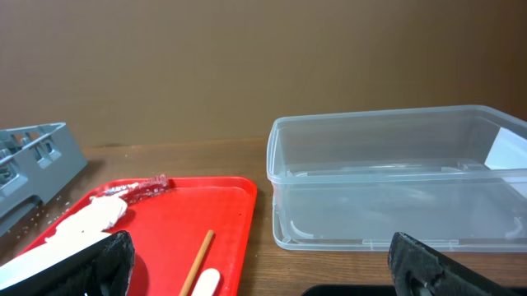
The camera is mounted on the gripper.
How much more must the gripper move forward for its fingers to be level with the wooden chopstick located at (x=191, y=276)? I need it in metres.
0.135 metres
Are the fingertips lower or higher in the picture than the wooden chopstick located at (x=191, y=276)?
higher
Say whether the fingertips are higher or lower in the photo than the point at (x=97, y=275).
higher
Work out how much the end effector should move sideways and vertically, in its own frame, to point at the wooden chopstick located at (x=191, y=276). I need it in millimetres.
left: 78 millimetres / down: 181 millimetres
